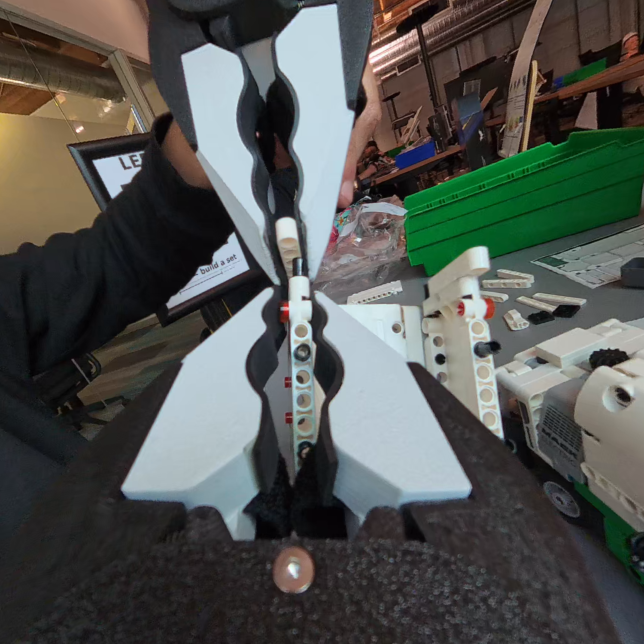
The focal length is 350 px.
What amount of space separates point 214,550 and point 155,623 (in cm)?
1.1

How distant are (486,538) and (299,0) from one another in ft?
0.623

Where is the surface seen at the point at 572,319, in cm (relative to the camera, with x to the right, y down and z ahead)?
(22.5, -0.2, 33.0)

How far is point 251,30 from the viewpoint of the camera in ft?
0.488

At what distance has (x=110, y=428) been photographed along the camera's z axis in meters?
0.072

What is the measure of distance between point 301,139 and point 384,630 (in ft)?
0.465

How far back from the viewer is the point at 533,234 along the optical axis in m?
0.504

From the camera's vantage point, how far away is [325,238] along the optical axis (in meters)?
0.138

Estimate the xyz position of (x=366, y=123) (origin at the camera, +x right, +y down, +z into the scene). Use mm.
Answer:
(21, -98, 176)

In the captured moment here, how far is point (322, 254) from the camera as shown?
0.453 ft

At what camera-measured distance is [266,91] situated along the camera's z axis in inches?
6.44

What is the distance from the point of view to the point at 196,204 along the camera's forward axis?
28.2cm

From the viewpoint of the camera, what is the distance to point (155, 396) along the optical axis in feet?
0.267

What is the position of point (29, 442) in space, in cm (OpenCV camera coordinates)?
(-30.7, 12.6, 33.9)

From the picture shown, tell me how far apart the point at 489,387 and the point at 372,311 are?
0.061 metres

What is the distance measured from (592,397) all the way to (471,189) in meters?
0.619

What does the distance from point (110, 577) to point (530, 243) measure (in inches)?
22.95

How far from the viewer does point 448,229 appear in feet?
1.685
